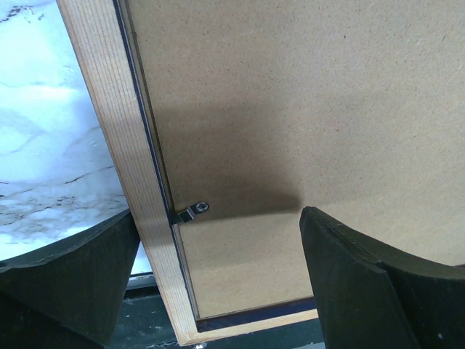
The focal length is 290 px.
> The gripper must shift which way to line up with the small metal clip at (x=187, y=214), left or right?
left
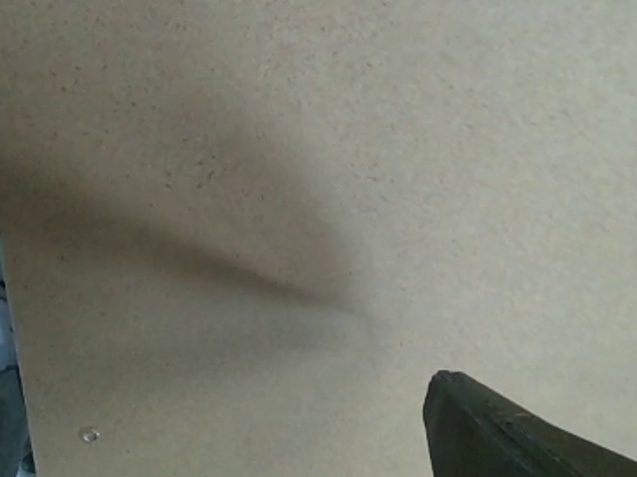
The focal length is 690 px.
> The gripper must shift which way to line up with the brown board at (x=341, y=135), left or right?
right
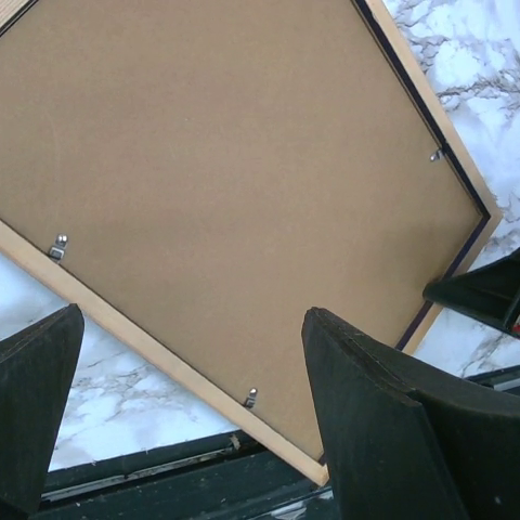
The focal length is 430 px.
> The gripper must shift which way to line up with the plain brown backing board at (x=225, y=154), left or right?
right
